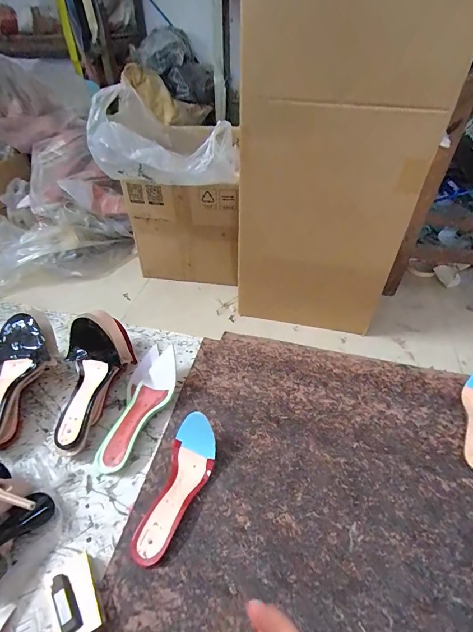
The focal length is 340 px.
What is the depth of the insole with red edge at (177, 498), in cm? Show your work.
Edges: (207, 419), (144, 567)
Actual size ≈ 25.7 cm
Size in the image = √((207 - 144)² + (567 - 419)²) = 161 px
Depth = focal length × actual size / size in the image = 340 × 25.7 / 161 = 54.3 cm
